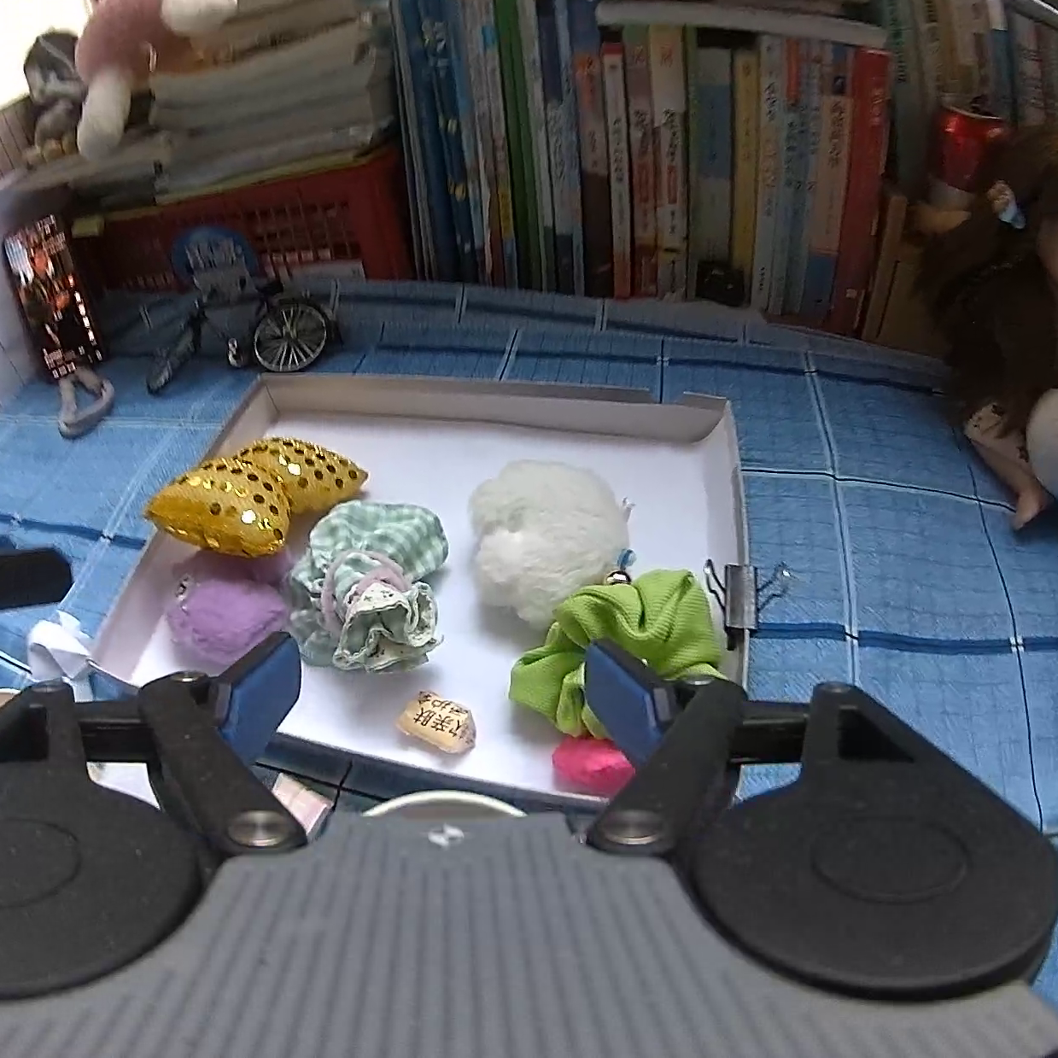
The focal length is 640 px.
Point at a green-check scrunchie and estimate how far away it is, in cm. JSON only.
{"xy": [370, 589], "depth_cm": 26.0}
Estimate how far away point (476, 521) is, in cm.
31.4
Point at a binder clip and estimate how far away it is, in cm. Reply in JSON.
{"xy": [742, 589], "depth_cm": 25.4}
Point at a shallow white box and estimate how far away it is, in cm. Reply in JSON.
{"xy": [456, 393], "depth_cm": 38.8}
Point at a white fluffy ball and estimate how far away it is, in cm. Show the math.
Location: (541, 536)
Edges: (477, 586), (605, 480)
Size in the image = √((605 − 477)² + (586 − 480)²) = 166 px
Actual size ≈ 8.0 cm
Distance = focal length × actual size / size in the image = 640 × 8.0 / 166 = 30.8 cm
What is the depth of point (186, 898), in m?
0.04
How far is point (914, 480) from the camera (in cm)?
31.8
